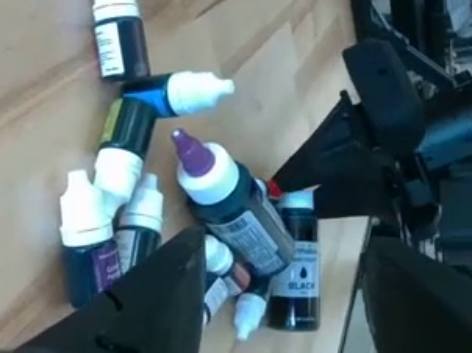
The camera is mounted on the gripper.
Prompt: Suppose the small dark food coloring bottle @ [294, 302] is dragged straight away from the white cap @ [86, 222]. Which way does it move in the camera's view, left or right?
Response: right

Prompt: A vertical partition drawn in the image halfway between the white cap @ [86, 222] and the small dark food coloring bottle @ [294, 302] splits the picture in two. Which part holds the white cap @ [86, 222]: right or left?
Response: left

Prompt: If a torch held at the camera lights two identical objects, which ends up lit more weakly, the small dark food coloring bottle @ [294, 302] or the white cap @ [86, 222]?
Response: the small dark food coloring bottle

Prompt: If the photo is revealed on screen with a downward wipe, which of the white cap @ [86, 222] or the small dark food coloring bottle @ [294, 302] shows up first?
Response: the white cap

